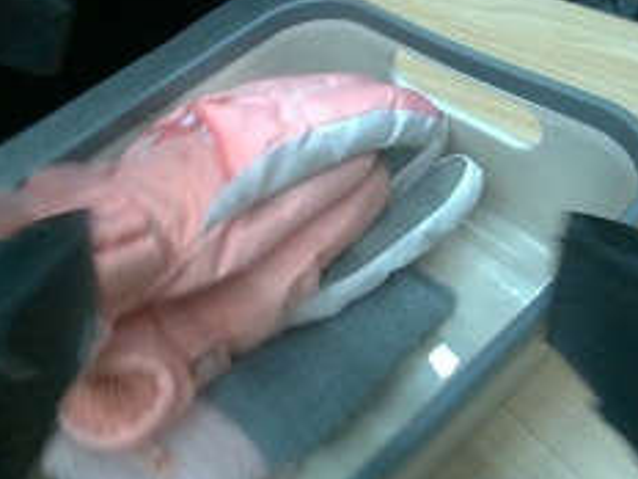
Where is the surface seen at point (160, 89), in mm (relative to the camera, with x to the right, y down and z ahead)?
(-75, -71, 275)

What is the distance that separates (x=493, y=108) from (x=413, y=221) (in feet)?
0.201

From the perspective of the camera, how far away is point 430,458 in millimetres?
202

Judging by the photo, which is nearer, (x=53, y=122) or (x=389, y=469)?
(x=389, y=469)

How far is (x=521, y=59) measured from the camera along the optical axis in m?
0.379

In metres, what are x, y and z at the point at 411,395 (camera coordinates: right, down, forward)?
(0.038, 0.064, 0.255)

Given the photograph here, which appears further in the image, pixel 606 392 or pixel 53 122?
pixel 53 122

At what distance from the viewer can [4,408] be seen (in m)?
0.059

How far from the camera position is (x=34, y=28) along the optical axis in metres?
0.155

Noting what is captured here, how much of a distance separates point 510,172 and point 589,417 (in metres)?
0.106

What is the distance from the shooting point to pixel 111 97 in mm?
1340

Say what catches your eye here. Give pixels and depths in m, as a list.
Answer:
- grey bin [631,144]: 0.214 m
- grey cloth [328,367]: 0.240 m
- pink glove [232,221]: 0.199 m

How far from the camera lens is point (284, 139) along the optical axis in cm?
20.5

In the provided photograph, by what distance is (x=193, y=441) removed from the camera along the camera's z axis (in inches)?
8.38

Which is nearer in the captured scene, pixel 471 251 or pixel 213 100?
pixel 213 100

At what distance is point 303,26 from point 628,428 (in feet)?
0.857

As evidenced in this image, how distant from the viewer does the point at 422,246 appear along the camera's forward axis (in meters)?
0.256
